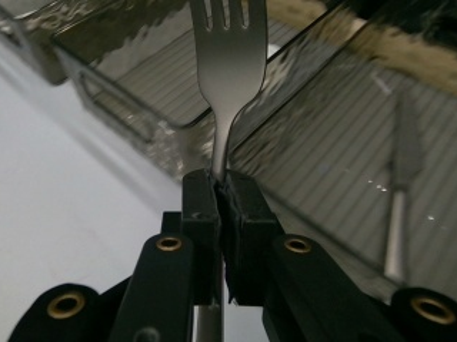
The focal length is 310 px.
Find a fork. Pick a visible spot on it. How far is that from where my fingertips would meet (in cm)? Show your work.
Where the fingertips would meet: pixel (208, 189), depth ~ 11.2 cm
Fork: pixel (232, 39), depth ~ 9.9 cm
Ahead = object depth - fingertip depth = 9.9 - 11.2 = -1.3 cm
Right of the fingertips ~ 0.7 cm
Down from the fingertips ~ -4.9 cm
Distance = sqrt(ahead**2 + right**2 + down**2) = sqrt((-1.3)**2 + 0.7**2 + (-4.9)**2) = 5.1 cm
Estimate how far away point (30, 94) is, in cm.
32.3
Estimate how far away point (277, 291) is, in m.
0.07
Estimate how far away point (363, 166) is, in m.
0.25
